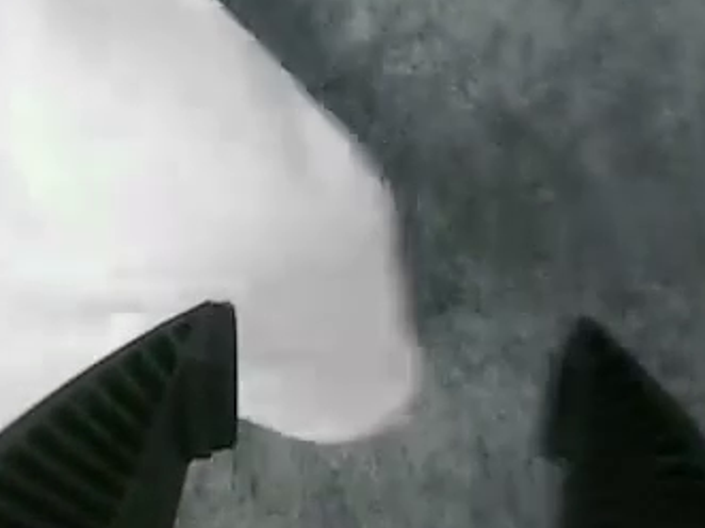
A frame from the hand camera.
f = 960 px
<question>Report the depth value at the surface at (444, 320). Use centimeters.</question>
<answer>19.6 cm</answer>
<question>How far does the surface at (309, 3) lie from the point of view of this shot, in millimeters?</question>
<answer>173 mm</answer>
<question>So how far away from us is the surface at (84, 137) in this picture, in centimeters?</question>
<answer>16.2 cm</answer>
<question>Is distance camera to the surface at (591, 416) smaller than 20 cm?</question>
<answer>yep</answer>
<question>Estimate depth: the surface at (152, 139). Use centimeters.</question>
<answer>16.3 cm</answer>
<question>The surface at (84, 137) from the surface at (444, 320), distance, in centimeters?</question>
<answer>8.0 cm</answer>
